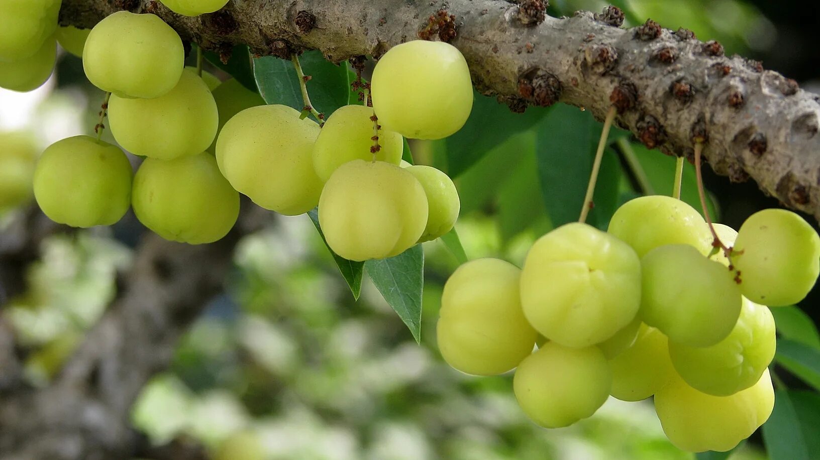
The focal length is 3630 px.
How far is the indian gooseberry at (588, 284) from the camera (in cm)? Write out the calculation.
Endpoints: (580, 222), (580, 346)
True size: about 2.0 cm
Size in the image = 346 - 222 = 124 px
Distance from the camera = focal length * true size / size in the image = 3630 * 2.0 / 124 = 58.5 cm
